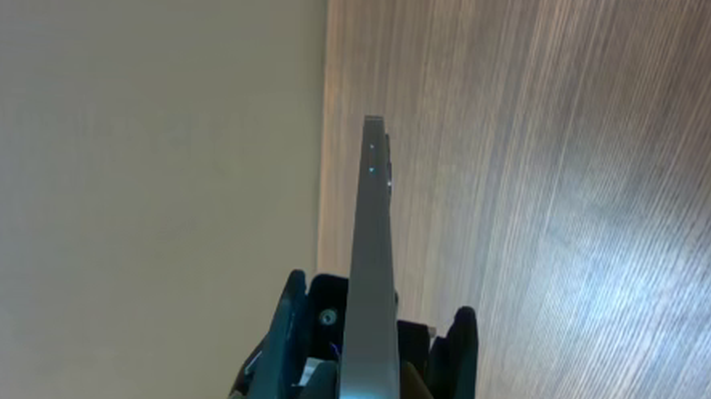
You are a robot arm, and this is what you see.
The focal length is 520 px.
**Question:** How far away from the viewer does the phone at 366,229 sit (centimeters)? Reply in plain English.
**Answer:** Seen from the camera, the phone at 366,229 lies at a depth of 11.3 cm.

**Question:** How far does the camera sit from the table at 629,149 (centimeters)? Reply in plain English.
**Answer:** From the look of it, the table at 629,149 is 32.7 cm from the camera.

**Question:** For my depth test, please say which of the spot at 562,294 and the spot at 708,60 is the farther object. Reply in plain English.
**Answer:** In terms of distance to the camera, between the spot at 562,294 and the spot at 708,60 the larger belongs to the spot at 562,294.

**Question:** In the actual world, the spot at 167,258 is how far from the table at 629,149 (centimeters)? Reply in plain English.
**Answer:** Between the spot at 167,258 and the table at 629,149, the distance is 44.1 cm.

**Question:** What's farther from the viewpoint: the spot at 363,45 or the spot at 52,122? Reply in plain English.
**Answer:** Comparing how far the spot at 363,45 and the spot at 52,122 are from the camera, the farther is the spot at 363,45.

